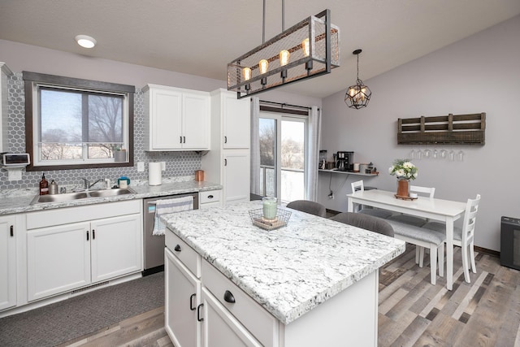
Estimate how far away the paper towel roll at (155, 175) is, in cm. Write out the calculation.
Opposite edges: (155, 162), (155, 185)
Real size: about 29.7 cm
Size in pixels = 185 - 162 = 23 px
Focal length: about 260 px
Depth = focal length * real size / size in pixels = 260 * 29.7 / 23 = 335.7 cm
